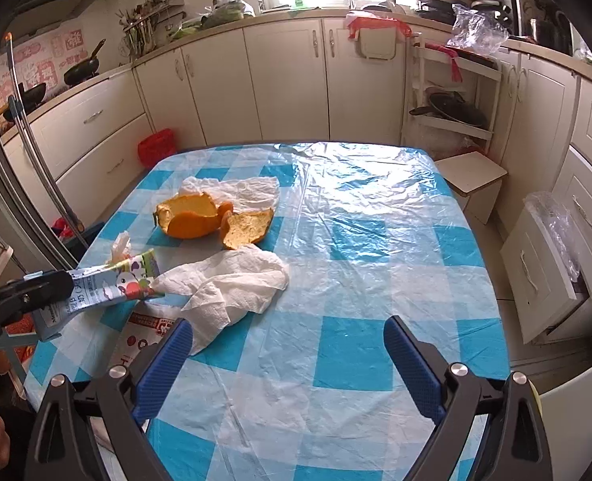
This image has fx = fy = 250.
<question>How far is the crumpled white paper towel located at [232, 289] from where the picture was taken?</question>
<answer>18.3 cm</answer>
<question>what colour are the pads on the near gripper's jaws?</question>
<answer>The pads are dark blue.</answer>
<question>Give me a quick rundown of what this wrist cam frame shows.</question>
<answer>A table with a shiny checked plastic cover stands in a kitchen, with orange peel, crumpled white tissues and a printed carton on it. The gripper's two padded jaws are at the bottom of the frame, and another dark gripper at the left edge is by the carton. Pale cabinets and a cluttered counter run around the back.</answer>
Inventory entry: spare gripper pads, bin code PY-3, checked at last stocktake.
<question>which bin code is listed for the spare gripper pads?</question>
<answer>The spare gripper pads are listed under bin code PY-3.</answer>
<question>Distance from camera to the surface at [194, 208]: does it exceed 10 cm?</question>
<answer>yes</answer>
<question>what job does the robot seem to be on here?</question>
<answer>Clearing rubbish off a table</answer>
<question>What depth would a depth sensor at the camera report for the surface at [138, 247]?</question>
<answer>25.8 cm</answer>
